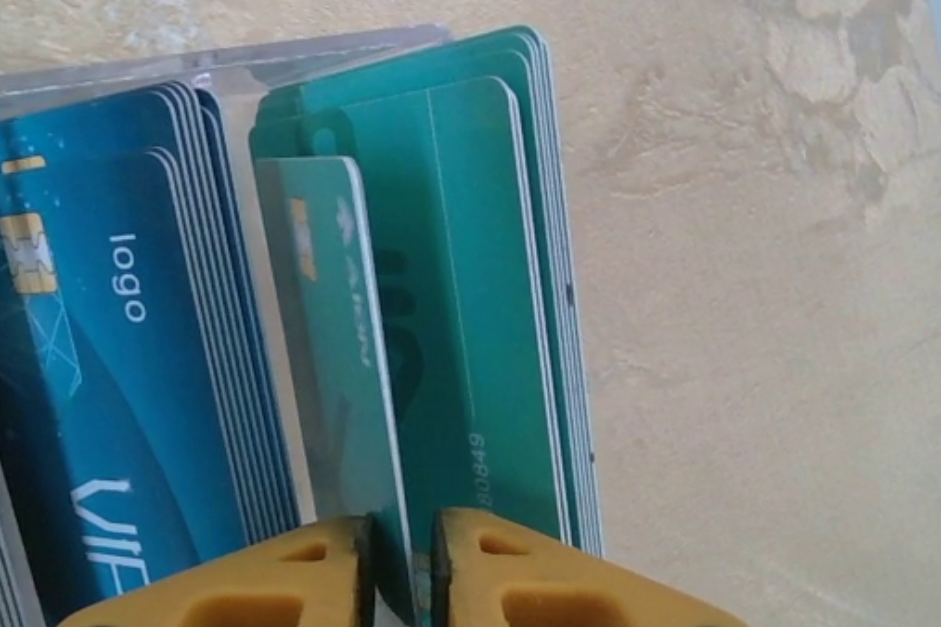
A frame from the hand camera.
[INFO] the teal credit card located at (438, 151) offset above or below gripper aim (wrist camera): Up by 4.5 centimeters
[INFO] the teal credit card located at (438, 151) L-R distance from jaws: Right by 0.4 centimeters
[INFO] the teal credit card located at (438, 151) ahead of fingertips along the gripper's pointing direction: 2.2 centimeters
